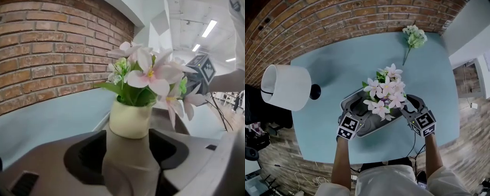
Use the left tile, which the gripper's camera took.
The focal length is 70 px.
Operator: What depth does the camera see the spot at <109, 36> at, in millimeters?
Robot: Approximately 427 millimeters.
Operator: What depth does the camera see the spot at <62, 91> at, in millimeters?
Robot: Approximately 322 millimeters.
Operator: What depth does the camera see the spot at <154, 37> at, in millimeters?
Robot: Approximately 635 millimeters.
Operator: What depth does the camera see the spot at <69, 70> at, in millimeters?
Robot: Approximately 322 millimeters.
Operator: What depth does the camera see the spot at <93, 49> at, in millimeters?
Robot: Approximately 386 millimeters.
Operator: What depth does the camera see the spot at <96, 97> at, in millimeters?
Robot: Approximately 359 millimeters.
